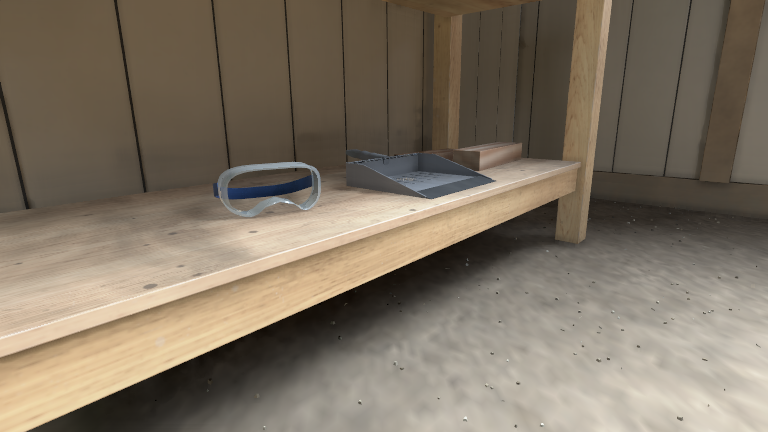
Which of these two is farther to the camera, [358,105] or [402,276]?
[358,105]

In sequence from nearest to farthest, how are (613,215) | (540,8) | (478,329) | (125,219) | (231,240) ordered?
(231,240) → (125,219) → (478,329) → (613,215) → (540,8)

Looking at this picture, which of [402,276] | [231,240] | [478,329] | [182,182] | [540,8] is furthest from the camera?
[540,8]

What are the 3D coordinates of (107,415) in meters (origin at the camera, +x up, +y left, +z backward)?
(-0.273, 0.379, -0.574)

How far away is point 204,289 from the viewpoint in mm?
408

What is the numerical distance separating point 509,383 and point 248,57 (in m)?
0.893

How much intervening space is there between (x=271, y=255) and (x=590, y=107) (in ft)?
3.425

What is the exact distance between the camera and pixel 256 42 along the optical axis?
1010 millimetres

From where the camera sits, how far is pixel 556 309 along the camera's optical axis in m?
0.856

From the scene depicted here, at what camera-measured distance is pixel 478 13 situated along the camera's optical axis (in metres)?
1.705

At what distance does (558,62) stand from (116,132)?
1.783 metres

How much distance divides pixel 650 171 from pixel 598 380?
1427mm

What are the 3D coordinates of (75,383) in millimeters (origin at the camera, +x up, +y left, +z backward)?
(-138, 254, -346)

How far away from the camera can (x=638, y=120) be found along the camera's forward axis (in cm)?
173.6

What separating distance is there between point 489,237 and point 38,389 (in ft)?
3.882

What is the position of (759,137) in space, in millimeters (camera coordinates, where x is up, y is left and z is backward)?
(281, -1343, -1499)

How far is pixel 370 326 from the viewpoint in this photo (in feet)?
2.613

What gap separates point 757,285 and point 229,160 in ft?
4.144

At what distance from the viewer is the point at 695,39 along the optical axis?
1.565 m

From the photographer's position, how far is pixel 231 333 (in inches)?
17.62

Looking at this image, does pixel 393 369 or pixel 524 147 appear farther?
pixel 524 147

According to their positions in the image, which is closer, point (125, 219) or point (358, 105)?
point (125, 219)

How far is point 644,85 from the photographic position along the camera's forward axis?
1699mm
